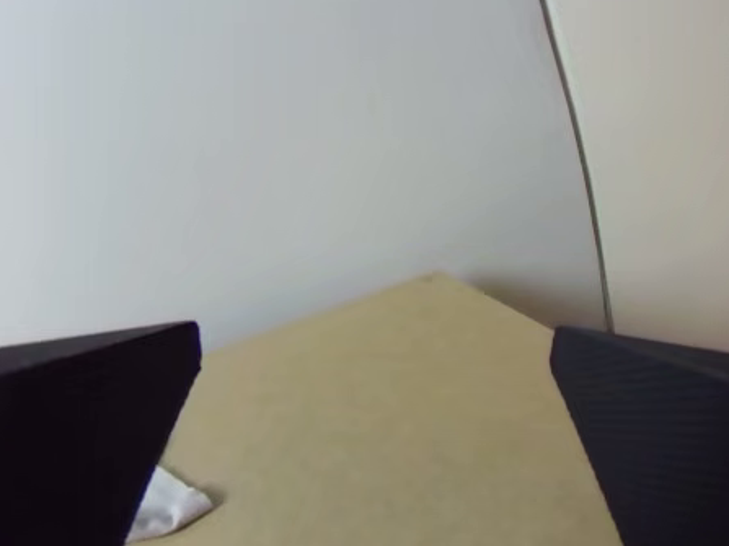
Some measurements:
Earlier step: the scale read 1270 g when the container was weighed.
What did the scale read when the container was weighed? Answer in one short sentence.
The scale read 1270 g.

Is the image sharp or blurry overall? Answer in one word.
Blurry

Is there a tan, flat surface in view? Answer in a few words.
Yes, there is.

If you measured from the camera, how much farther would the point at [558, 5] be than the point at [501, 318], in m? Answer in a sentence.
How much farther the point at [558, 5] is than the point at [501, 318] from the camera: 0.185 meters.

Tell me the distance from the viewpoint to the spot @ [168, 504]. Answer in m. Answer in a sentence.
From the lens, the spot @ [168, 504] is about 0.321 meters away.

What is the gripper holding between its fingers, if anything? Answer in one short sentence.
The gripper isn't holding anything between its fingers.

